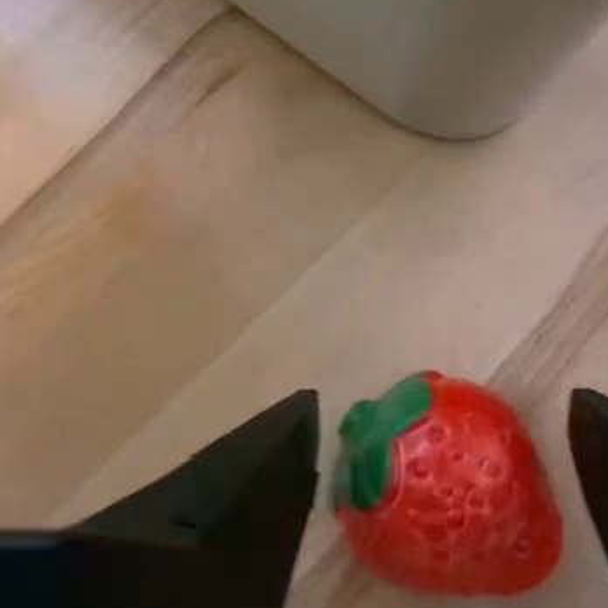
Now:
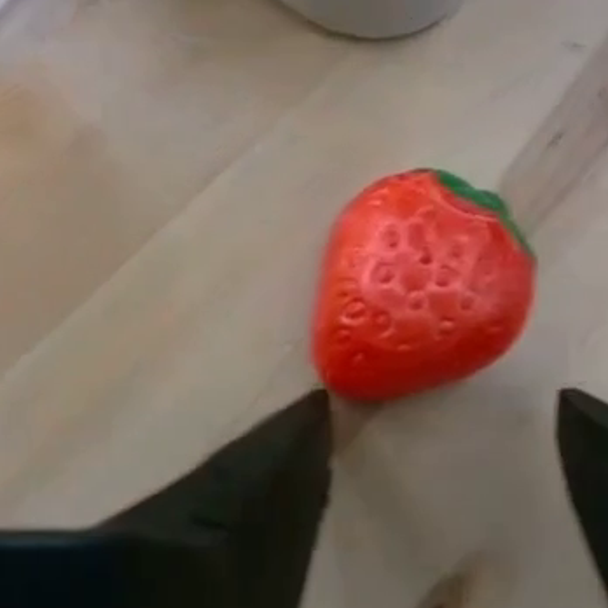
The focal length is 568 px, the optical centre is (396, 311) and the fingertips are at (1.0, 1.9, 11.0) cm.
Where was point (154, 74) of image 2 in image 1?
[252, 169]
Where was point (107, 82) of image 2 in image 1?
[210, 179]
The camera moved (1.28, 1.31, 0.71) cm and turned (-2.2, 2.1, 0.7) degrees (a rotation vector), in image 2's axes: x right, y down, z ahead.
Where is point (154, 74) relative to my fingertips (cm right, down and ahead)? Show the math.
Match in image 1: (252, 169)
Lens distortion: small
Corrected for the turn = (252, 169) rotated by (2.2, -2.1, -0.7) degrees = (226, 146)
Disparity in x = 226 - 154 = 72 px
Pixels from centre = 226 - 396 = -170 px
Depth = (focal length * move right - pixels from centre * move ahead) / disparity = (568 * 1.28 - (-170) * 0.71) / 72 = (727.04 - (-120.7)) / 72 = 847.74 / 72 = 11.8 cm
Right of the camera = (x - centre x) * depth / focal length = (154 - 396) * 11.8 / 568 = -5.0 cm
Down from the camera = (y - centre y) * depth / focal length = (74 - 311) * 11.8 / 568 = -4.9 cm
From the fingertips = (right, down, depth) - fingertips = (-5.0, -4.9, 11.8) - (1.0, 1.9, 11.0) = (-6.0, -6.8, 0.8) cm
Between the fingers? no
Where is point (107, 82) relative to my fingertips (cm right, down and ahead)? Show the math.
Match in image 1: (210, 179)
Lens distortion: small
Corrected for the turn = (210, 179) rotated by (2.2, -2.1, -0.7) degrees = (183, 156)
Disparity in x = 183 - 107 = 76 px
Pixels from centre = 183 - 396 = -213 px
Depth = (focal length * move right - pixels from centre * move ahead) / disparity = (568 * 1.28 - (-213) * 0.71) / 76 = (727.04 - (-151.23)) / 76 = 878.27 / 76 = 11.6 cm
Right of the camera = (x - centre x) * depth / focal length = (107 - 396) * 11.6 / 568 = -5.9 cm
Down from the camera = (y - centre y) * depth / focal length = (82 - 311) * 11.6 / 568 = -4.7 cm
From the fingertips = (right, down, depth) - fingertips = (-5.9, -4.7, 11.6) - (1.0, 1.9, 11.0) = (-6.9, -6.6, 0.6) cm
Between the fingers? no
